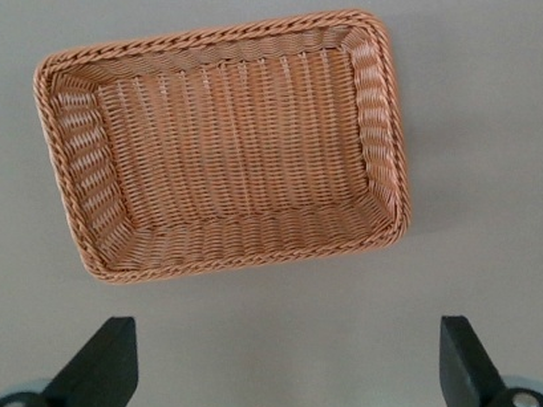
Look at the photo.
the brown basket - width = 240 millimetres
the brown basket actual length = 345 millimetres
